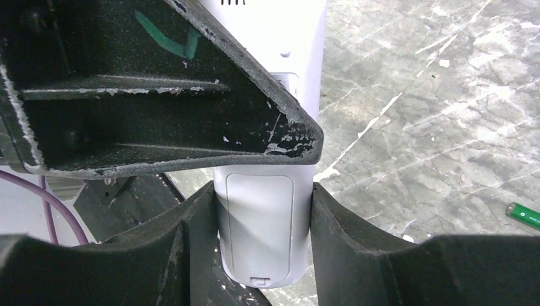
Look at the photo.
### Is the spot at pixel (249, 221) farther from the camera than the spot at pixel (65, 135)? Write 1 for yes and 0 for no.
1

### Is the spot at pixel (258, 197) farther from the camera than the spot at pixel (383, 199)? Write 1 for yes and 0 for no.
0

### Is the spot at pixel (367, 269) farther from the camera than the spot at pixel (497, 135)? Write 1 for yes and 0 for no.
0

